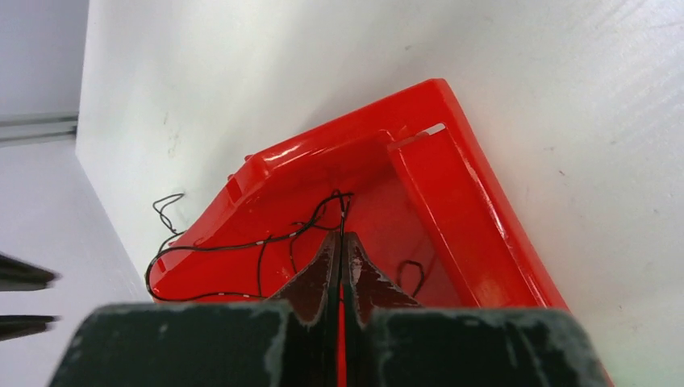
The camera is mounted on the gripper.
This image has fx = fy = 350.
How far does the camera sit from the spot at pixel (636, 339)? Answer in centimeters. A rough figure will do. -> 12
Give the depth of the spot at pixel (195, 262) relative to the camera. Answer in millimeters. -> 173
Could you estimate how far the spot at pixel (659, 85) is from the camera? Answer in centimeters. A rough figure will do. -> 10
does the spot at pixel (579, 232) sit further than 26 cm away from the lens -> No
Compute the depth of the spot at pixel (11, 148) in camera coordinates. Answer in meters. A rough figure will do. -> 0.47
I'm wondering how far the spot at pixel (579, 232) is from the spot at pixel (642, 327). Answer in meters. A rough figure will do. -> 0.04
